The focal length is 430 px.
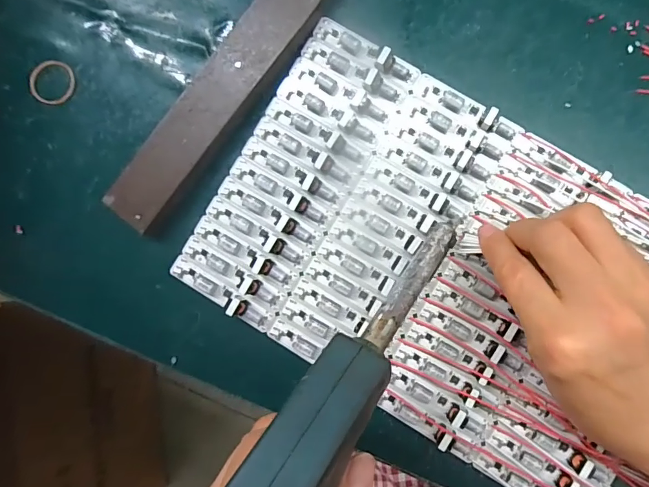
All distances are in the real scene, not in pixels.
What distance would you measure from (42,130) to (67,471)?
688 millimetres

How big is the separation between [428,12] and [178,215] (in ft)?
0.668

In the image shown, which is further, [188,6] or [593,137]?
[188,6]

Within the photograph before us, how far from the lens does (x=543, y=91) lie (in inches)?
9.79

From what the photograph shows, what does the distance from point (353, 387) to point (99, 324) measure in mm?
211

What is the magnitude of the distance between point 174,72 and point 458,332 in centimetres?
24.4

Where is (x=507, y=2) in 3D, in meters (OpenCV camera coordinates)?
(0.115, -0.150, 0.253)

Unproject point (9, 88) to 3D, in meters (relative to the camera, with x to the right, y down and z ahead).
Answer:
(-0.201, -0.101, 0.313)

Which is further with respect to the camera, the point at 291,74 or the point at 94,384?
the point at 94,384

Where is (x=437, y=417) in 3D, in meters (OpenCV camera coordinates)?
(0.071, 0.107, 0.256)

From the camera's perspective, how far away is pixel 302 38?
27.6 cm

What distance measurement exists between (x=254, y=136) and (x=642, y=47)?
0.248m

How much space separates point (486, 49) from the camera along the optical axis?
0.839ft

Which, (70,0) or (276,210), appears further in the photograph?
(70,0)

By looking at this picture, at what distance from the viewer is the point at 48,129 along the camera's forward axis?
312mm

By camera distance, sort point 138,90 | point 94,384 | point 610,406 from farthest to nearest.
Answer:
point 94,384 > point 138,90 > point 610,406

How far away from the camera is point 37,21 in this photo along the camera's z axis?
1.028ft

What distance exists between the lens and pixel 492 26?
0.255m

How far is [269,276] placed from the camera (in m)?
0.277

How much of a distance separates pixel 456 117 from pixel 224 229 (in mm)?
162

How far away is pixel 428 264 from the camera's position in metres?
0.203

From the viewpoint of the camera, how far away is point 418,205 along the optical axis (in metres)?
0.261

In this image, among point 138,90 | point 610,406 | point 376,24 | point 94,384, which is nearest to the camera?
point 610,406
